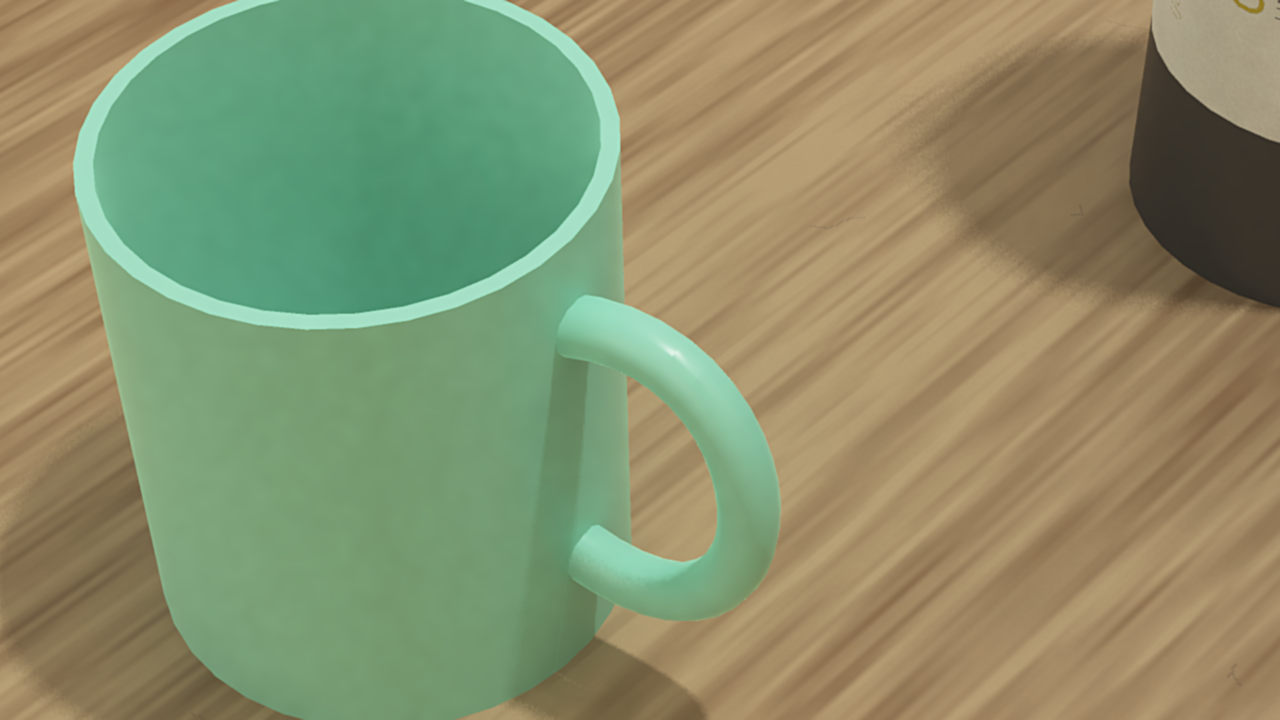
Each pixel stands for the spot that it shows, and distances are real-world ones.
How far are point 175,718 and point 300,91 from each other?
4.30 inches

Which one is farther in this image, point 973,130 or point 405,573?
point 973,130

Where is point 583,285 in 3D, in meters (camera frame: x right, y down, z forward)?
(-0.009, -0.011, 0.400)

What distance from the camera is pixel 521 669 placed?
44.4cm

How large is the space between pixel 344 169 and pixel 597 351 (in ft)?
0.287

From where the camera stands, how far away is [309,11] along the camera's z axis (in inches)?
17.22

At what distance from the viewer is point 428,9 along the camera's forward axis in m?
0.437

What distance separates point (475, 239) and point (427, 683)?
0.084 m

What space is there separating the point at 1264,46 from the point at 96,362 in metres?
0.229

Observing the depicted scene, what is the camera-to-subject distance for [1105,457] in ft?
1.593

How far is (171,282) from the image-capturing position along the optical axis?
38.5cm

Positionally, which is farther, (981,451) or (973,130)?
(973,130)

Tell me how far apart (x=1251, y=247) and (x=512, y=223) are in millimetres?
148

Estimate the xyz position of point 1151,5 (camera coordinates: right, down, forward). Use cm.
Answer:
(11.4, -7.9, 58.4)

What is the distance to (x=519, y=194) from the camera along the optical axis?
457 millimetres

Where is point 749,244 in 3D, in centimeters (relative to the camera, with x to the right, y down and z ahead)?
(2.2, -2.3, 52.9)

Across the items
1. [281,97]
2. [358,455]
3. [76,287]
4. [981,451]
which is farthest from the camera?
[76,287]

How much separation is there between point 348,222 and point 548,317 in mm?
87

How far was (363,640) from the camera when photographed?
42.7cm

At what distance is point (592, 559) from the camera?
0.435m

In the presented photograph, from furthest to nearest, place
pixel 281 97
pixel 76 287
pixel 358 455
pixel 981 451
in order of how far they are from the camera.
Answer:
pixel 76 287 → pixel 981 451 → pixel 281 97 → pixel 358 455

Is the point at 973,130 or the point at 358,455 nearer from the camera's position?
the point at 358,455

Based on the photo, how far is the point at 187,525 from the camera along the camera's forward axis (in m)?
0.424
